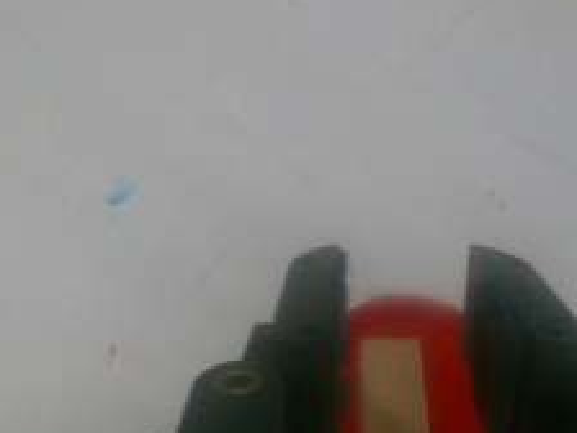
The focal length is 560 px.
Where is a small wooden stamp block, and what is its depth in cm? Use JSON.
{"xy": [392, 413], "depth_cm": 12.9}
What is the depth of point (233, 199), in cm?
20.2
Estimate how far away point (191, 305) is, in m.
0.180
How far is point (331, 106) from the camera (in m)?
0.229
